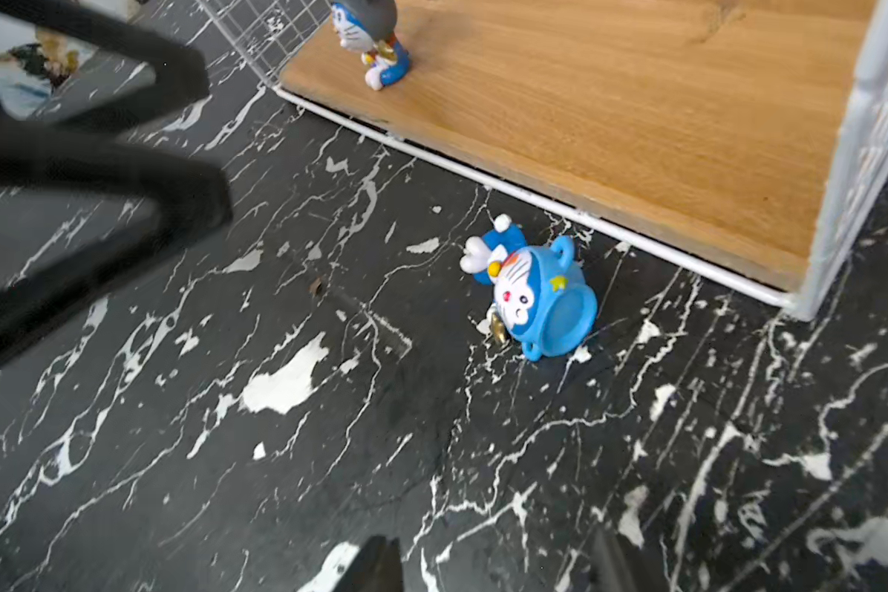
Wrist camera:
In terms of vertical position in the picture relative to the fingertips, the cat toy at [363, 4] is further up.
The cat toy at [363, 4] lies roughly 0.205 m from the fingertips.
